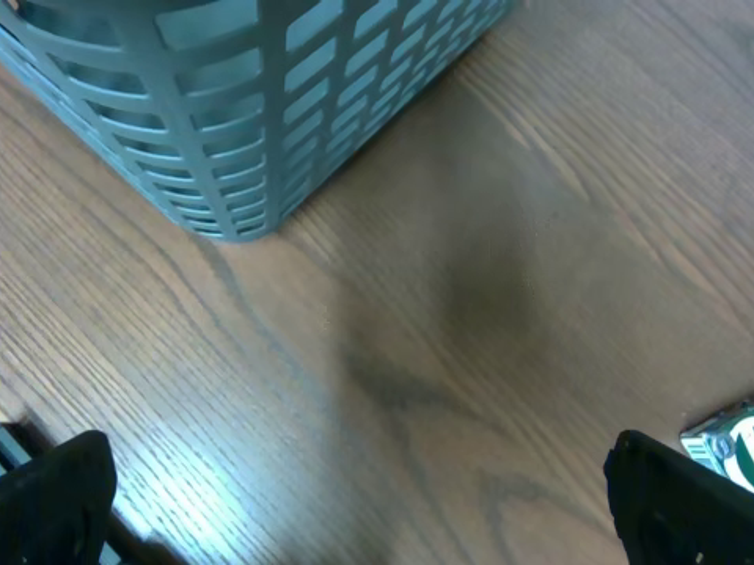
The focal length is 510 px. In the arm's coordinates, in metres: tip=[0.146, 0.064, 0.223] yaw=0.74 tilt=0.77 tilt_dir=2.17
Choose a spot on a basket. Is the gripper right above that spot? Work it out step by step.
Basket: at (222, 94)
Spot straight below the gripper: (304, 450)
Error right in the picture ≈ -0.039 m
Error up in the picture ≈ 0.113 m
Picture right, in the arm's axes = (cos(yaw), sin(yaw)) = (cos(0.74), sin(0.74)) = (0.738, 0.674)
Picture up, in the arm's axes = (-sin(yaw), cos(yaw)) = (-0.674, 0.738)
Move = error right × picture right + error up × picture up = -0.039 × (0.738, 0.674) + 0.113 × (-0.674, 0.738) = (-0.105, 0.057) m
Target = tip + move = (0.146, 0.064) + (-0.105, 0.057) = (0.041, 0.121) m
Distance to move = √((-0.105)² + 0.057²) = 0.119 m
Lined up (within 0.02 m)? 0.119 ≥ 0.02, so no
